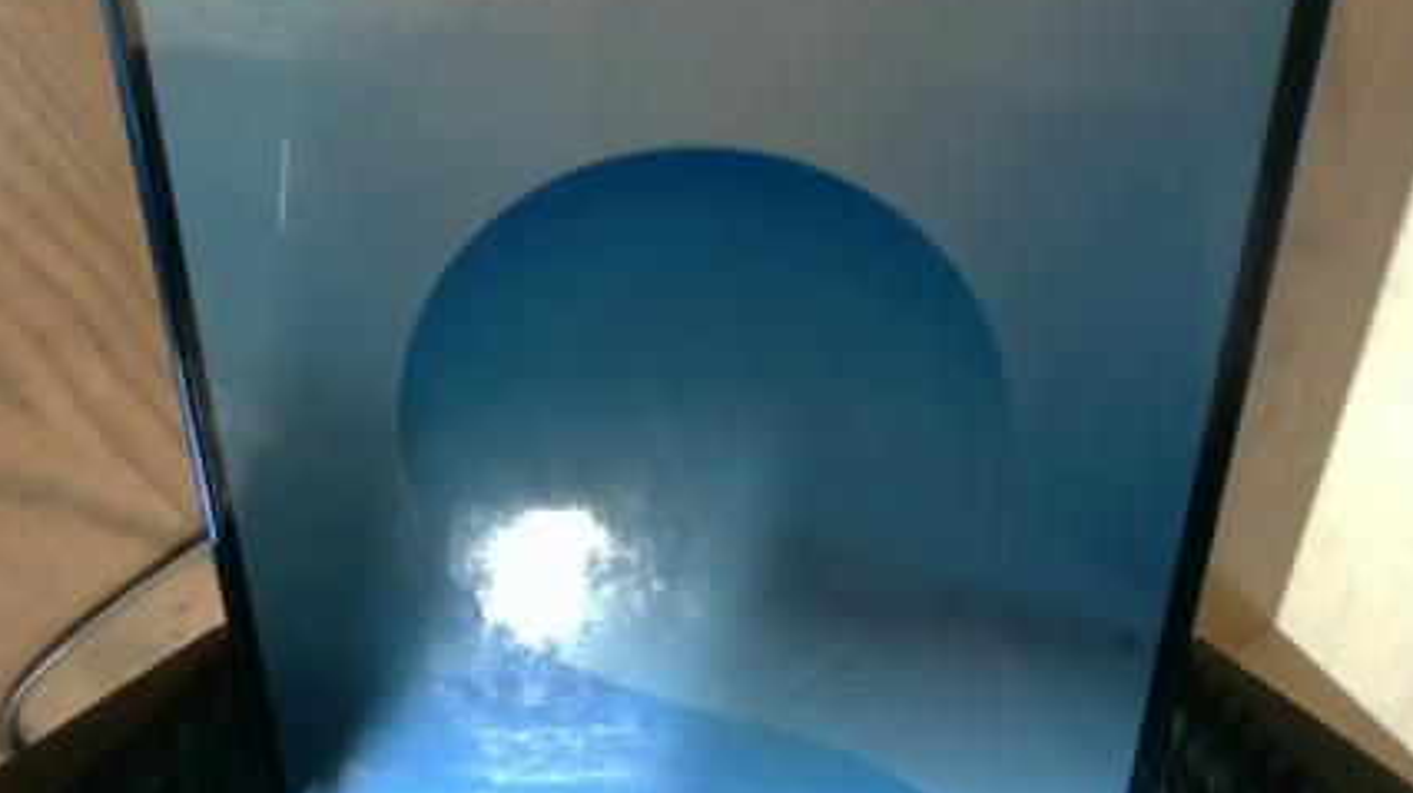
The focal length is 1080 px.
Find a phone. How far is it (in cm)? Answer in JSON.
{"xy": [714, 51], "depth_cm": 6.9}
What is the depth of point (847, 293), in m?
0.074
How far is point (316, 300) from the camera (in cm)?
7.6
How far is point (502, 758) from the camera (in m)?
0.090
